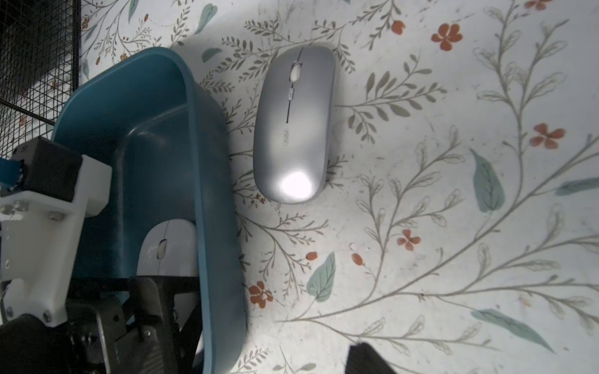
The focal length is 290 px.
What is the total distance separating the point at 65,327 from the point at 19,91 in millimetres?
439

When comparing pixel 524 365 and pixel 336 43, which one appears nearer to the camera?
pixel 524 365

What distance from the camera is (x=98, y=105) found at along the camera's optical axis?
0.245m

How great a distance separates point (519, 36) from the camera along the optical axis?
0.639 ft

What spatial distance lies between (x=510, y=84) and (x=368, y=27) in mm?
96

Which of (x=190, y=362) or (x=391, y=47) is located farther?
(x=391, y=47)

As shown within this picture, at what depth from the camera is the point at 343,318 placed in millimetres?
200

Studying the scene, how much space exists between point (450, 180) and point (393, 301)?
0.256 ft

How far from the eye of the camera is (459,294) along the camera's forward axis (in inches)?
7.23

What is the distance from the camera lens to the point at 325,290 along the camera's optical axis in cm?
20.7

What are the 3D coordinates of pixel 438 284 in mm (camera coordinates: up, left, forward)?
(-54, -81, 187)

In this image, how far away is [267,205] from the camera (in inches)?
9.09

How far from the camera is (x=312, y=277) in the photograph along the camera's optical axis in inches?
8.31

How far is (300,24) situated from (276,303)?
8.22 inches

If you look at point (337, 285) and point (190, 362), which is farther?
point (337, 285)

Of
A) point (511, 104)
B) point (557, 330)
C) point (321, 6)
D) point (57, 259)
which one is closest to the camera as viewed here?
point (57, 259)

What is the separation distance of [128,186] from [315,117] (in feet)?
0.676

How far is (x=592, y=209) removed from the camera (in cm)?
17.3

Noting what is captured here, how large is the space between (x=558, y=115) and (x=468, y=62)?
0.176 ft

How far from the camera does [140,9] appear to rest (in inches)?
12.47

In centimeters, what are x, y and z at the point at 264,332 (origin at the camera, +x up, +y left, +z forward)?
(-10.2, 2.7, 21.6)

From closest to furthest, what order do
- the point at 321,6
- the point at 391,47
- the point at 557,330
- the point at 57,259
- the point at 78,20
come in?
the point at 57,259, the point at 557,330, the point at 391,47, the point at 321,6, the point at 78,20

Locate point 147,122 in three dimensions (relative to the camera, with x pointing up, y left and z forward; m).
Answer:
(0.061, 0.156, 0.278)
